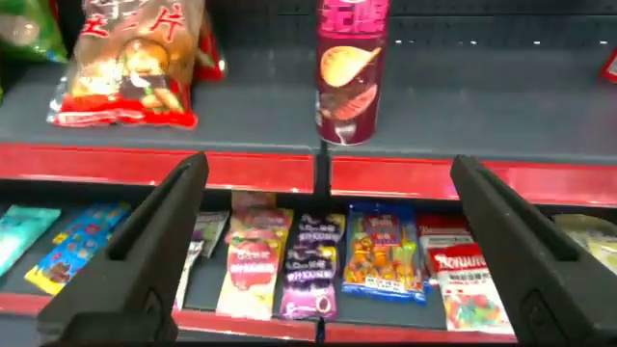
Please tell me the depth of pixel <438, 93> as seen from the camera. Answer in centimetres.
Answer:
Roughly 41.5 cm
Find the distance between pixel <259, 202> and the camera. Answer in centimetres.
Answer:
Roughly 80.8 cm
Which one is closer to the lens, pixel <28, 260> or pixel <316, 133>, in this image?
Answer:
Pixel <316, 133>
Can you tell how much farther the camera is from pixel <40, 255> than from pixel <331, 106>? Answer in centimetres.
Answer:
Roughly 46.7 cm
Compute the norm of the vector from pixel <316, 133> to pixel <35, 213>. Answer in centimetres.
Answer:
Roughly 90.2 cm
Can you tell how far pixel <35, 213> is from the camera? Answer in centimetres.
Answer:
Roughly 84.6 cm
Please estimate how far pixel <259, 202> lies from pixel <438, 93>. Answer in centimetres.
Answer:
Roughly 52.0 cm
